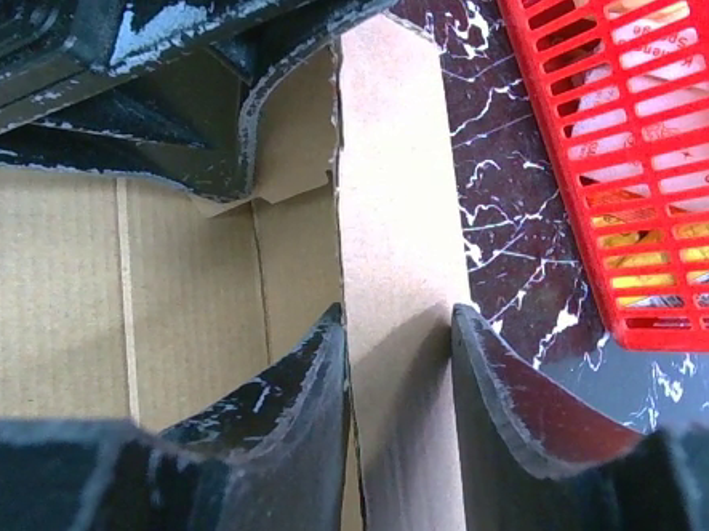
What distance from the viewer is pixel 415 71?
0.504 feet

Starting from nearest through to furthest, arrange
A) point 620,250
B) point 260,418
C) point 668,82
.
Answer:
1. point 260,418
2. point 668,82
3. point 620,250

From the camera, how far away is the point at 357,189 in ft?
0.43

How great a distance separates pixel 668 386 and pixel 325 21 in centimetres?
49.2

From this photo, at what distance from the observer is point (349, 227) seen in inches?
5.07

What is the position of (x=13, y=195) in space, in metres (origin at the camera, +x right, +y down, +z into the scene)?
(-0.089, -0.018, 0.171)

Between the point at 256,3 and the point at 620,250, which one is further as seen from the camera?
the point at 620,250

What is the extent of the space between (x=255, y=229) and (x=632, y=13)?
0.25 m

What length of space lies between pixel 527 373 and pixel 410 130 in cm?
7.1

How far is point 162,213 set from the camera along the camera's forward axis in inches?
7.88

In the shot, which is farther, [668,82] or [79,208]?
[668,82]

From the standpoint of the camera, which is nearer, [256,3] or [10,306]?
[256,3]

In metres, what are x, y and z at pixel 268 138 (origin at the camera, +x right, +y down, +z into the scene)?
(-0.024, -0.036, 0.178)

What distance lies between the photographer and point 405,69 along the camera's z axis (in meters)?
0.15

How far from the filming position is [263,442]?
2.94 inches

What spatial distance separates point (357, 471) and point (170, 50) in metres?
0.08

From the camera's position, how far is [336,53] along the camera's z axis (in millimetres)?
133

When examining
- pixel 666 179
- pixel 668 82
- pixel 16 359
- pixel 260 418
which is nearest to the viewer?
pixel 260 418

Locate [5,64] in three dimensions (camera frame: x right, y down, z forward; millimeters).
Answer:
(-57, -33, 107)

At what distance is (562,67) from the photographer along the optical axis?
376mm

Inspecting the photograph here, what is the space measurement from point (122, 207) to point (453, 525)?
129mm

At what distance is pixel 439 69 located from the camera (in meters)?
0.16

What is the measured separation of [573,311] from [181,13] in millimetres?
348
